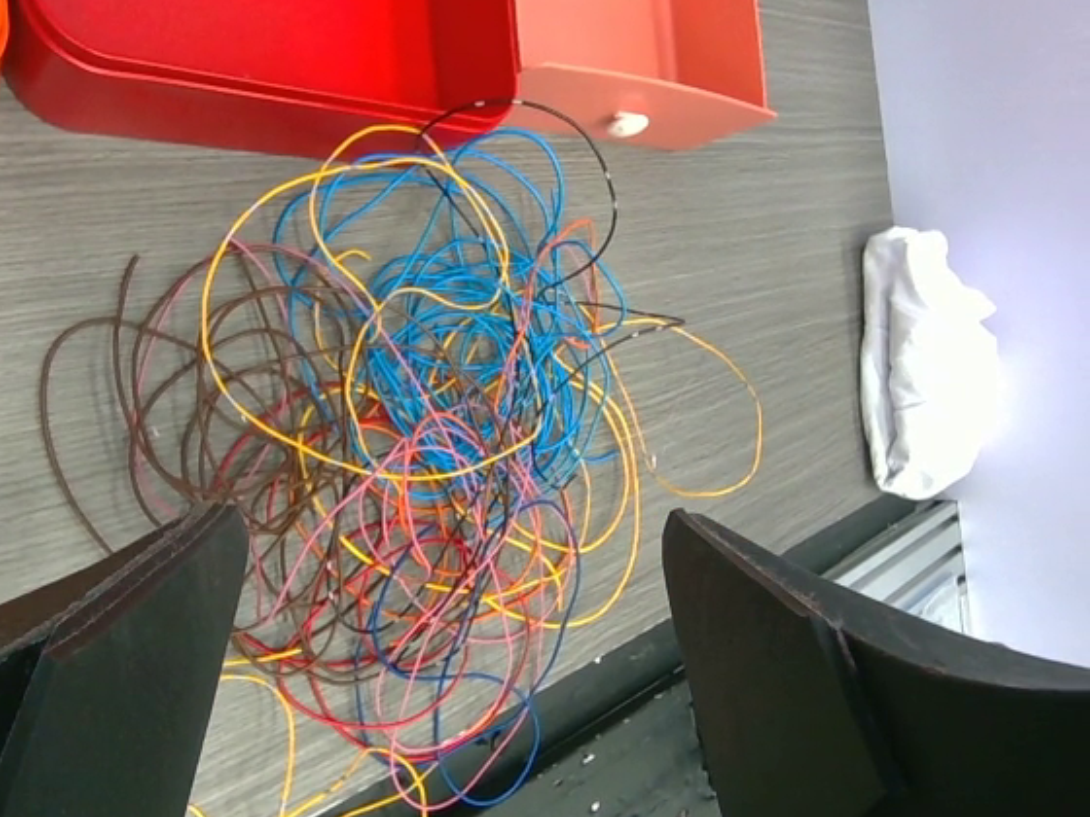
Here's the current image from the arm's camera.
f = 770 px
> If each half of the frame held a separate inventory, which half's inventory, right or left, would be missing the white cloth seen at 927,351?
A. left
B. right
A.
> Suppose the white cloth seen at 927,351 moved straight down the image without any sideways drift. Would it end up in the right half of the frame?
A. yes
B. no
A.
